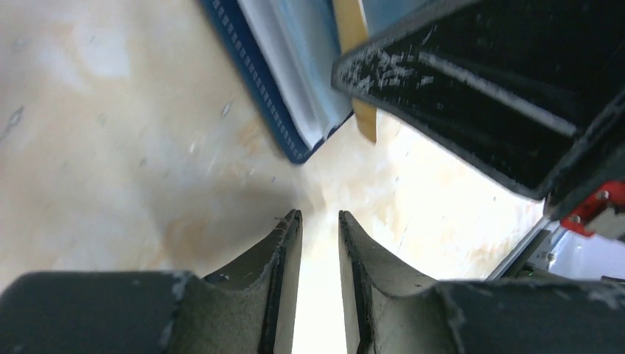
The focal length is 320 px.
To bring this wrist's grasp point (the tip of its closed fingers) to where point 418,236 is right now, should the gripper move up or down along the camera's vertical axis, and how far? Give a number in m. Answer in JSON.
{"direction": "down", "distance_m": 0.022}

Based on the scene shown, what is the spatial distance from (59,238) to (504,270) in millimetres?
389

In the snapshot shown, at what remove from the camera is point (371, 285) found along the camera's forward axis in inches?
2.58

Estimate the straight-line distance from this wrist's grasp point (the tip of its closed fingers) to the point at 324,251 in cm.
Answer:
2.7

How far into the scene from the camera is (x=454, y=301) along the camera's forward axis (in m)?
0.033

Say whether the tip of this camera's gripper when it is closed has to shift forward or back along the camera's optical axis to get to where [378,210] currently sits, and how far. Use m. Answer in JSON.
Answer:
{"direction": "forward", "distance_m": 0.040}

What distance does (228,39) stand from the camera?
0.110 metres

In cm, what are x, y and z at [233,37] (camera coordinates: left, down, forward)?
(2.9, -4.8, 11.0)

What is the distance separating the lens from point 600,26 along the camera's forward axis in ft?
0.235

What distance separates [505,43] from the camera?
0.272ft

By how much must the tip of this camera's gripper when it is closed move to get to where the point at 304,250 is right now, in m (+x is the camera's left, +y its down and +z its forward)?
(0.006, 0.017, 0.009)

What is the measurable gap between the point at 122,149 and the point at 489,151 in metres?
0.117

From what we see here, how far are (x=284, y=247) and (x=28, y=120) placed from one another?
0.080 m

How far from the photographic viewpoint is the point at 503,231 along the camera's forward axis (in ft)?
1.064

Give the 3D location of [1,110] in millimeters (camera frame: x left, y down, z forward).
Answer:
(83, -17, 83)

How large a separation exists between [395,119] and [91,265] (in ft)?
0.517

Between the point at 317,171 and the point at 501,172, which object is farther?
the point at 317,171

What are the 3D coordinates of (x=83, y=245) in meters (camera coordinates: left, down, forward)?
(0.074, 0.022, 0.100)

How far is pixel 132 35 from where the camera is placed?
0.322 ft

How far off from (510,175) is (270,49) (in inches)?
3.52

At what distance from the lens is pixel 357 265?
0.285 ft

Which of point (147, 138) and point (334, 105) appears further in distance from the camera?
point (334, 105)

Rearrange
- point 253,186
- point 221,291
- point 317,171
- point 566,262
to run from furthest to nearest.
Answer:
point 566,262, point 317,171, point 253,186, point 221,291

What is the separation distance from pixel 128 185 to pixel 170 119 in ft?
0.085

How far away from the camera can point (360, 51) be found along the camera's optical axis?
0.109 metres

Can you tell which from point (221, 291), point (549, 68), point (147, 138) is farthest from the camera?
point (147, 138)

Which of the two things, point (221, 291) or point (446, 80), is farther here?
point (446, 80)
